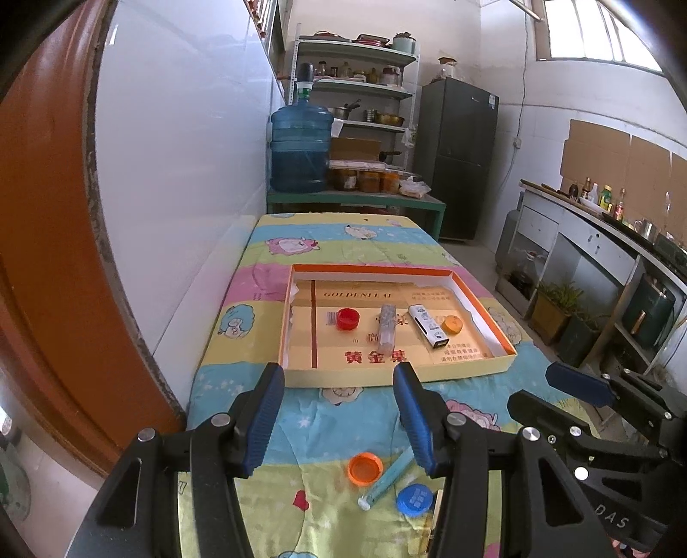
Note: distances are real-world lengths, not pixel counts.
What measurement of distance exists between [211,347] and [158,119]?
0.271 metres

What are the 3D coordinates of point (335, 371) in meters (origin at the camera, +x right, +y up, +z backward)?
(-0.004, -0.072, -0.257)

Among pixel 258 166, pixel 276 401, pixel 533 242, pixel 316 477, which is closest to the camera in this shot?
pixel 276 401

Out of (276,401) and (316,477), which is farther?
(316,477)

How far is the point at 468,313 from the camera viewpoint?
15.96 inches

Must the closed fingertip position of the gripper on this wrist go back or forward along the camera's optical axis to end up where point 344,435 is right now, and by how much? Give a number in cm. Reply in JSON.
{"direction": "forward", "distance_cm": 9.8}

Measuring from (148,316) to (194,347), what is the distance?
10.5cm

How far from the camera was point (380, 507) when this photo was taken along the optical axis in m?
0.169

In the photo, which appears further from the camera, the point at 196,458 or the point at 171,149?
the point at 171,149

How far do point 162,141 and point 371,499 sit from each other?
36.1 centimetres

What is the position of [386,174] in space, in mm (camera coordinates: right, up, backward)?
(213, 580, -1108)

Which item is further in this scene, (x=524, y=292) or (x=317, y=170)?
(x=524, y=292)

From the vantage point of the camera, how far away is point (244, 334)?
0.332 m

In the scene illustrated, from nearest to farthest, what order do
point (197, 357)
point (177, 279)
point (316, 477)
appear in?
point (316, 477) → point (177, 279) → point (197, 357)

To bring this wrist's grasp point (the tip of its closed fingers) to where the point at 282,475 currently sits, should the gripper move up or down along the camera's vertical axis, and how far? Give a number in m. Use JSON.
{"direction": "down", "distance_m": 0.117}

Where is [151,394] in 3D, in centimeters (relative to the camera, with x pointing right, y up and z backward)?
(-16.5, -8.3, -17.6)

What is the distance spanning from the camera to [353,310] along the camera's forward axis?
36.5 cm

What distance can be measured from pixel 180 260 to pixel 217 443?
0.250m

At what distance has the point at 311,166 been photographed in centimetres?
101.9

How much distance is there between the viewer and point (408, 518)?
0.159 metres

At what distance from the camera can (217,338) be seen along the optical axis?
1.049ft

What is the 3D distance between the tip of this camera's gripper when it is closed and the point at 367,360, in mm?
188

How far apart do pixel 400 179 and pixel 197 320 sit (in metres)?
1.134

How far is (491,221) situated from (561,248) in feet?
3.915

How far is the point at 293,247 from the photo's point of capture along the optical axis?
57.7 centimetres

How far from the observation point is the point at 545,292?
3.684ft

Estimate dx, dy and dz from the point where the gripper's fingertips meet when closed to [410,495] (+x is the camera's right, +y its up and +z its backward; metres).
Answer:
(0.059, -0.128, -0.038)
